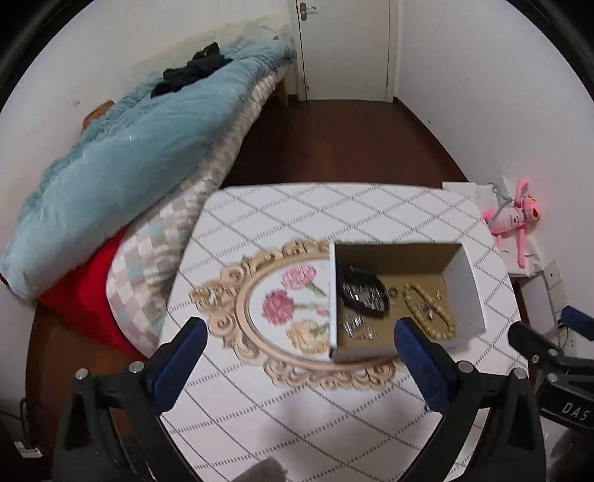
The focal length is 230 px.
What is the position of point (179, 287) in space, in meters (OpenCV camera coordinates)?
(-0.188, 0.056, 0.319)

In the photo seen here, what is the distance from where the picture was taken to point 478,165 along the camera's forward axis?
82.6 centimetres

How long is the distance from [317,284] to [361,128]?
1.54 metres

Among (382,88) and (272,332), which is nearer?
(272,332)

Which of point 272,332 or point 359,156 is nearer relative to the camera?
point 272,332

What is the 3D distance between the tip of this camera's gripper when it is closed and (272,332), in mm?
162

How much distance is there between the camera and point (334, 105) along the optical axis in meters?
1.76

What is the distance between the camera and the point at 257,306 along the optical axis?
29.5cm

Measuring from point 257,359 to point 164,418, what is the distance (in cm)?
16.8

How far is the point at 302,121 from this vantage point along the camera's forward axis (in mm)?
1557

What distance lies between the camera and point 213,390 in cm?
23.2

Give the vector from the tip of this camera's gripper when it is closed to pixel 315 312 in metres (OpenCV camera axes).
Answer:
(0.020, 0.042, 0.155)

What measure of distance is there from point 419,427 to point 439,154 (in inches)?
60.90

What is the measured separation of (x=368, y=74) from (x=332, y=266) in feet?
7.26

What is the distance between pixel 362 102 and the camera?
70.64 inches

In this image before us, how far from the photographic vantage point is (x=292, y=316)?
284 millimetres

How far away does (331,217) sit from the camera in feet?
1.22

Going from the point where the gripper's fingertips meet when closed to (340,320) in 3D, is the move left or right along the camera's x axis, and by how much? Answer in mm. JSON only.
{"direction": "right", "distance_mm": 52}

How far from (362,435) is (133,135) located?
2.053 ft

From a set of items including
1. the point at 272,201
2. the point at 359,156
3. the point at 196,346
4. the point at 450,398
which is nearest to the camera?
the point at 450,398

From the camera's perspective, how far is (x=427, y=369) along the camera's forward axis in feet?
0.23

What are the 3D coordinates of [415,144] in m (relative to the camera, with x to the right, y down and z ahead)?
(0.803, -0.744, 1.305)

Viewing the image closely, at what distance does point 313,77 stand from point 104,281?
220.3cm

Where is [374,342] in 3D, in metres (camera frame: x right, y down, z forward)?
(0.092, 0.111, 0.255)

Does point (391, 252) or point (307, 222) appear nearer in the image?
point (391, 252)

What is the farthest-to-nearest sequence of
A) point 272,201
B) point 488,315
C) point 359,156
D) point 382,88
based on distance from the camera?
point 382,88
point 359,156
point 272,201
point 488,315

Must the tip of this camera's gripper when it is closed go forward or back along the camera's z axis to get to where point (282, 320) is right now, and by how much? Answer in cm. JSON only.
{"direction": "forward", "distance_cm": 15.2}
